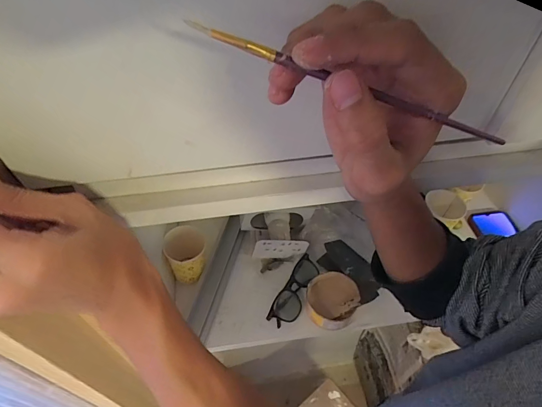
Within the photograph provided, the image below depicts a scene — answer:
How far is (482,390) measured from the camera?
0.933ft

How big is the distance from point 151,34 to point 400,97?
12.9 cm

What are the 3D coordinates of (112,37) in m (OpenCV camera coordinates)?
(-0.083, -0.087, 0.180)

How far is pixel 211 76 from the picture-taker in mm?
192

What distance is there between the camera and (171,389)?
0.771ft

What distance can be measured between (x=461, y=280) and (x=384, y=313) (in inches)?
9.22

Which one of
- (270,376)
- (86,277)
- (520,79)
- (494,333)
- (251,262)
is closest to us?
(86,277)

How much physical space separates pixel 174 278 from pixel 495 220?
64.3 cm

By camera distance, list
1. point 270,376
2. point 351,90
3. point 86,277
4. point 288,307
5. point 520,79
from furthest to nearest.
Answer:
point 270,376
point 288,307
point 520,79
point 86,277
point 351,90

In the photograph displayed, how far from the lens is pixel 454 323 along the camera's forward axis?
339mm

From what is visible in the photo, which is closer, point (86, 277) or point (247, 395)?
point (86, 277)

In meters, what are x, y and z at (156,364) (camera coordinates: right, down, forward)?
(-0.078, 0.111, 0.236)

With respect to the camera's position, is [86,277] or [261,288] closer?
[86,277]

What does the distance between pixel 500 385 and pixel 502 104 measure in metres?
0.219

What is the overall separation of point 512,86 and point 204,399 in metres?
0.312

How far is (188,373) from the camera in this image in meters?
0.238

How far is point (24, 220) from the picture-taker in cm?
19.9

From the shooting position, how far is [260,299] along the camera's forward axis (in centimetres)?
59.1

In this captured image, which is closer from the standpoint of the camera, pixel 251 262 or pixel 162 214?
pixel 162 214

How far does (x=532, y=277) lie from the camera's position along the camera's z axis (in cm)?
28.3

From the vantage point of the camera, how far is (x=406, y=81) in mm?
149

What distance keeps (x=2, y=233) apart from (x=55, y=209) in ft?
0.120

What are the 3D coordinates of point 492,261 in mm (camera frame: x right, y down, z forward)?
(216, 56, 335)
